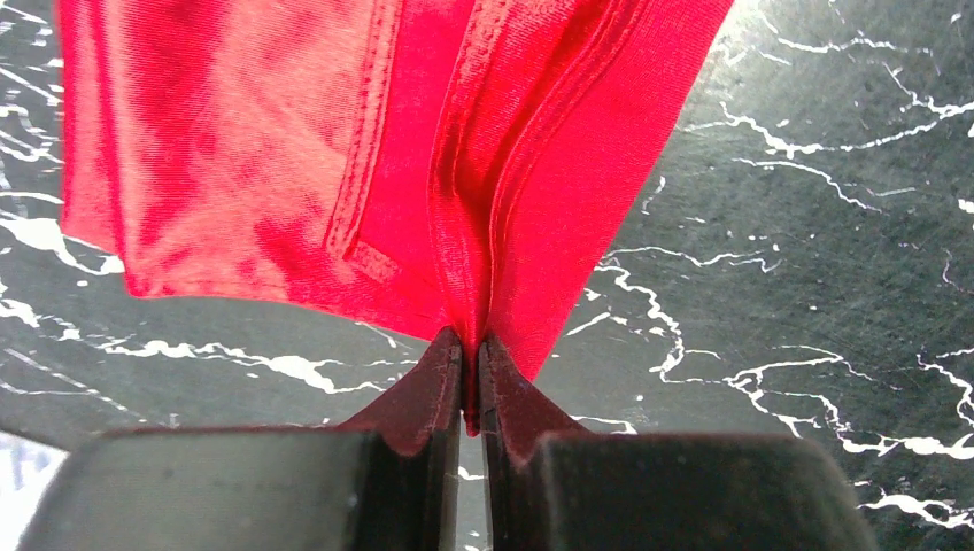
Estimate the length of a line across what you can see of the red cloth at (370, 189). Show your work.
Actual span ≈ 19.0 cm
Opposite edges: (64, 189), (639, 189)
Span in pixels = 639 − 64 = 575 px
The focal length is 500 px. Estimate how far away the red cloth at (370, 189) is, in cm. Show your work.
Depth = focal length × actual span / span in pixels = 500 × 19.0 / 575 = 16.5 cm
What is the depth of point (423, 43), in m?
0.14
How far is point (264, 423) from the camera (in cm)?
22.1
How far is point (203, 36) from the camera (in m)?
0.14
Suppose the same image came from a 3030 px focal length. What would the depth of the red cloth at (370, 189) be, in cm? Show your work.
Depth = focal length × actual span / span in pixels = 3030 × 19.0 / 575 = 100.1 cm
